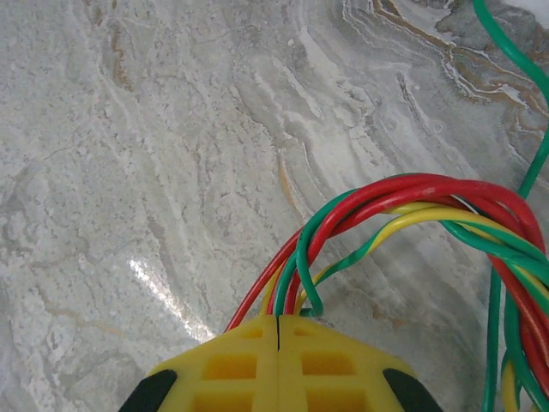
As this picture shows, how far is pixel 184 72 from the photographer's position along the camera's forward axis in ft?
0.473

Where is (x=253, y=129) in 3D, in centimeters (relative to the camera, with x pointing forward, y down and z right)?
(13.5, -3.1, -0.9)

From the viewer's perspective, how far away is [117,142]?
14.7cm

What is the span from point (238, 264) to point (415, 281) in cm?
6.5

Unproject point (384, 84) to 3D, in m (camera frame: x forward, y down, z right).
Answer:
(0.127, -0.046, 0.042)

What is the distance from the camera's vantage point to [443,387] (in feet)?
0.365

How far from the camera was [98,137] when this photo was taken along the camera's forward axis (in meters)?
0.149

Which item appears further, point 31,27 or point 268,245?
point 31,27

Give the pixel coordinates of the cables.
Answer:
(412,182)

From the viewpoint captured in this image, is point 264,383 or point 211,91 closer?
point 264,383

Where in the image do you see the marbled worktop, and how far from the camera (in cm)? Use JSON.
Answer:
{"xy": [129, 172], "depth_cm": 14.4}

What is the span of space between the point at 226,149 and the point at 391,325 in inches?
3.57

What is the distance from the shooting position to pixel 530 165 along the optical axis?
11.3 cm

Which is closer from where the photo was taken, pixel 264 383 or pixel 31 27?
pixel 264 383

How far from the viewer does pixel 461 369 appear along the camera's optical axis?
111 mm

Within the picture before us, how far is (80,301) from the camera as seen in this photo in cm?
14.1

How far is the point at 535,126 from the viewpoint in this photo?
4.53 inches

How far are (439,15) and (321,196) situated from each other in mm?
82

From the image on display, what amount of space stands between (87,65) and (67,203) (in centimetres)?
6.5
